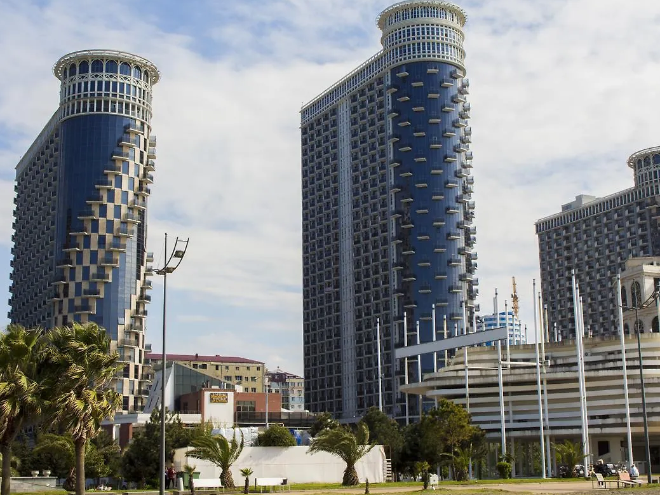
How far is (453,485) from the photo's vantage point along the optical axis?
191 feet

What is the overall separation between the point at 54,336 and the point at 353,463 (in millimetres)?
24482

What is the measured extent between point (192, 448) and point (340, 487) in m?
11.5

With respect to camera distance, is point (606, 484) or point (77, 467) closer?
point (77, 467)

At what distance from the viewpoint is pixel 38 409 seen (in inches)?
1576

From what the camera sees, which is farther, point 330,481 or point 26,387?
point 330,481

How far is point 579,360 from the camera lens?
2990 inches

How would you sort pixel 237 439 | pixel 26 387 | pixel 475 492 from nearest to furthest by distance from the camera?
pixel 26 387
pixel 475 492
pixel 237 439

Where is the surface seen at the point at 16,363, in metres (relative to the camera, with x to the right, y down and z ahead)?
(-13.31, 4.91, 39.99)

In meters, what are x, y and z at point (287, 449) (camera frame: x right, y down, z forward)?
(-2.89, 13.74, 63.70)

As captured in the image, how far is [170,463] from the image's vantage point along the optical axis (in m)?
67.0

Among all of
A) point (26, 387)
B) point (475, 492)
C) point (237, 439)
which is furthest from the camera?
point (237, 439)

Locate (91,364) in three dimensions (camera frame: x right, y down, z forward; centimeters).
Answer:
(-1055, 516, 4151)

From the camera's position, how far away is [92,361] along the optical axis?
41.5 m

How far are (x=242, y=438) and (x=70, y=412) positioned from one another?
85.9 ft

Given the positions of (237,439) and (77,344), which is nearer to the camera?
(77,344)

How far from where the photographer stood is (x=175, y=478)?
58.3 meters

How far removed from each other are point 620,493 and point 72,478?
106 feet

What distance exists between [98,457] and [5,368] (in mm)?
39722

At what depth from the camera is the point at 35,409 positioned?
40.0 metres

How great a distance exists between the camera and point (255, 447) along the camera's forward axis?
206 feet

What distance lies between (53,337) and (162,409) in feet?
19.2

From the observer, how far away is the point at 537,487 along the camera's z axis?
5517 cm
